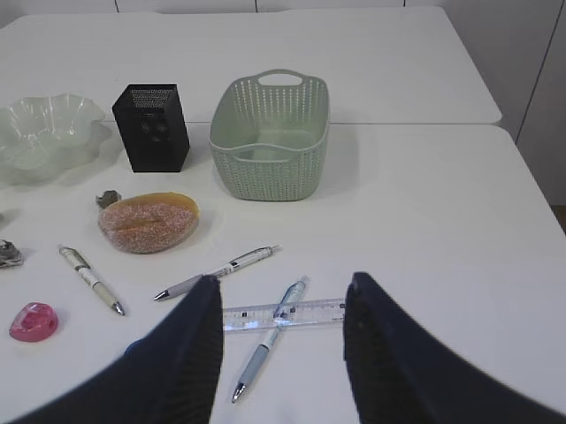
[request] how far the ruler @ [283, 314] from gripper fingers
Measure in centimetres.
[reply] about 33.0 centimetres
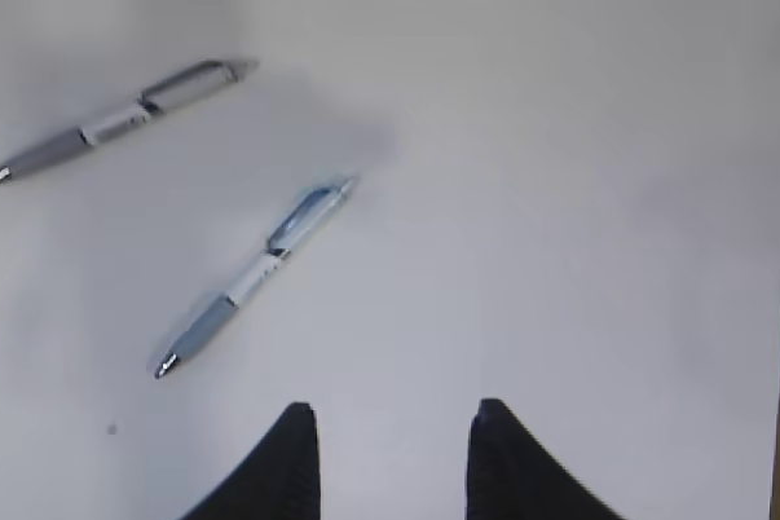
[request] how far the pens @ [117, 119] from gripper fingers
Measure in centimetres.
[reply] about 27.5 centimetres
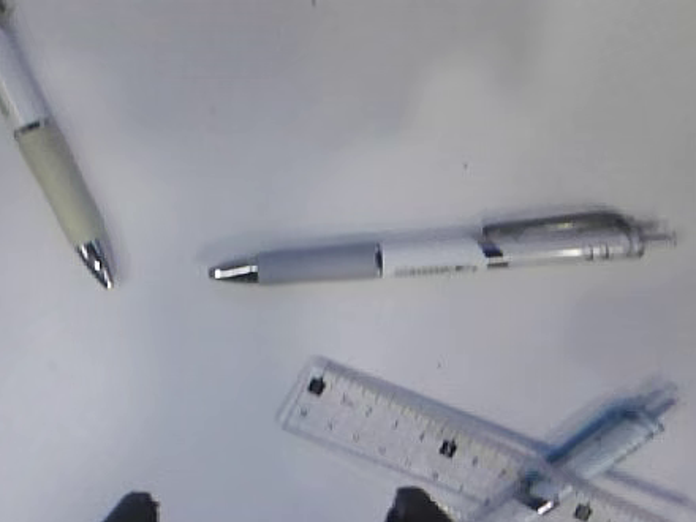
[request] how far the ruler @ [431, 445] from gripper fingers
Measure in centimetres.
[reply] about 15.6 centimetres
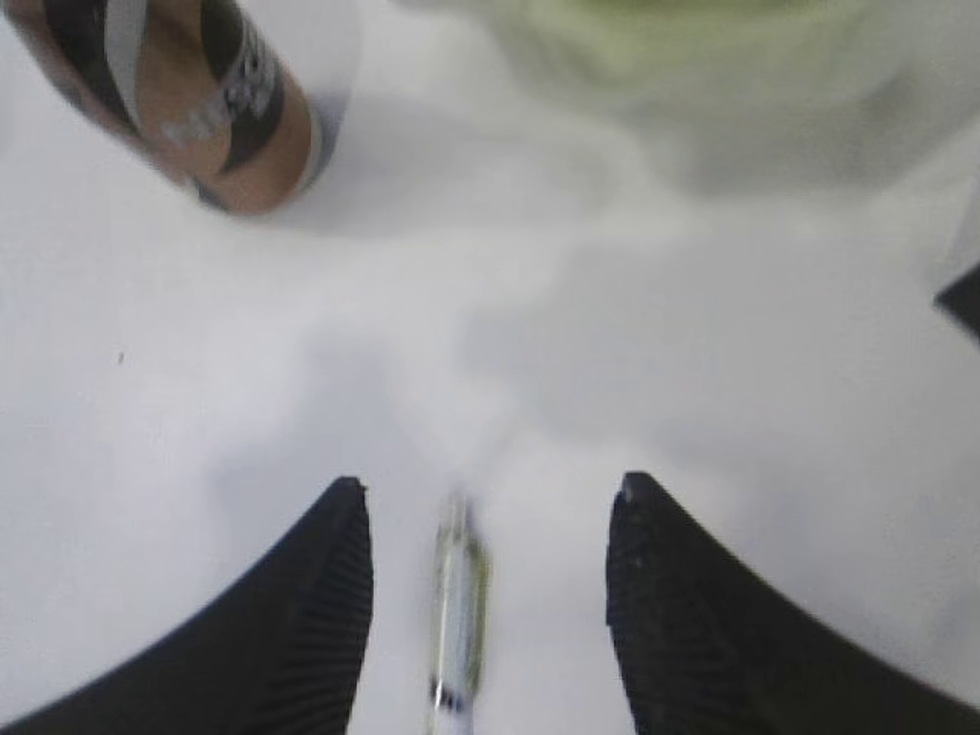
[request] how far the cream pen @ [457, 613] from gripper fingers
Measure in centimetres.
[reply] about 11.7 centimetres
